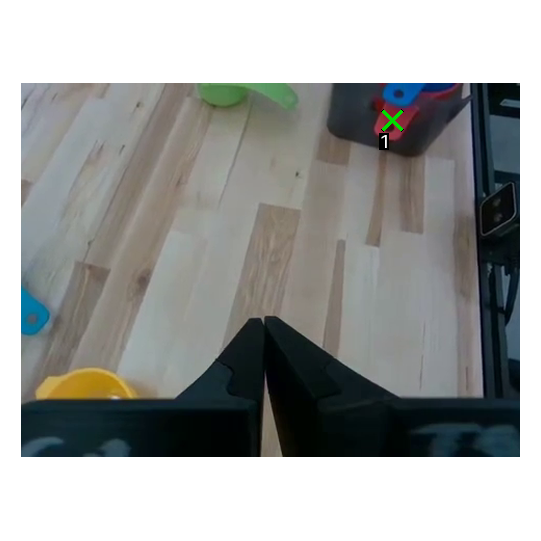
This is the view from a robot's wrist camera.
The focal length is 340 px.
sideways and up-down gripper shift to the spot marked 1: 163 mm right, 88 mm up
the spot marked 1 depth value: 360 mm
